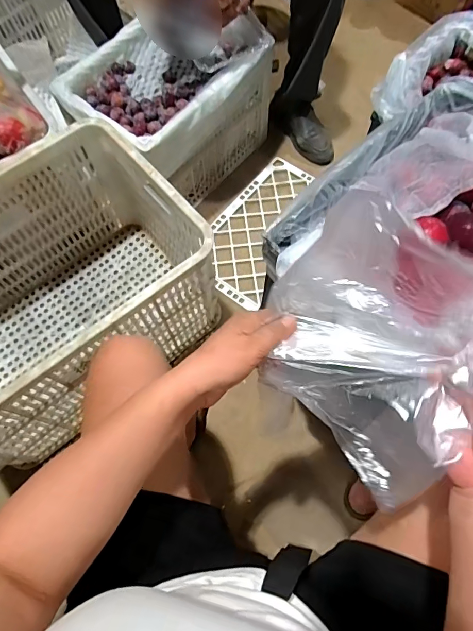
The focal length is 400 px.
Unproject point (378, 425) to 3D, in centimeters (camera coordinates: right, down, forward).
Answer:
(13.6, 10.5, 38.2)

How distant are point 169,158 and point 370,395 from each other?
0.750 m

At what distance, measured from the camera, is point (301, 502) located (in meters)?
0.865

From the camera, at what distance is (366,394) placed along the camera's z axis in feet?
1.243

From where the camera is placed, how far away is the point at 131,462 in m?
0.347

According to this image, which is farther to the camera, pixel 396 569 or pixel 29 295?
pixel 29 295

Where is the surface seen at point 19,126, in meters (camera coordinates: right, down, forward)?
(-0.428, -0.373, 0.793)

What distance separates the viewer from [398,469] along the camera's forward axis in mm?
366

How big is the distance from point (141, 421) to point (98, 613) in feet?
0.448

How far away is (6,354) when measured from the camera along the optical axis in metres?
1.006

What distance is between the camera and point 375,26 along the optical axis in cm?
140.6

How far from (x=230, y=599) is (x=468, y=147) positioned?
0.651 meters

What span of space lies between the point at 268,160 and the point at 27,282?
2.592 feet

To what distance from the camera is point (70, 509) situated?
317mm

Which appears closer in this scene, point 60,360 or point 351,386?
point 351,386

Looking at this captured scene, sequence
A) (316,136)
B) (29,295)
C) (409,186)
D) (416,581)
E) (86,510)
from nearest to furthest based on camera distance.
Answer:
(86,510) → (416,581) → (409,186) → (29,295) → (316,136)

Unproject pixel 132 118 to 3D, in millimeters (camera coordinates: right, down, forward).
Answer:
(-238, -451, 921)

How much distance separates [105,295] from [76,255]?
13.9cm

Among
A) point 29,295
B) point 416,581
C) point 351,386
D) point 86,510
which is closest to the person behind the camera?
point 86,510

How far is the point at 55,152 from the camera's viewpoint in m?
0.831

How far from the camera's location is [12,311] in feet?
3.423

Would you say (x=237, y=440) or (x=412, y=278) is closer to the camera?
(x=412, y=278)

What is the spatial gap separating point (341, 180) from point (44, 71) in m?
1.156
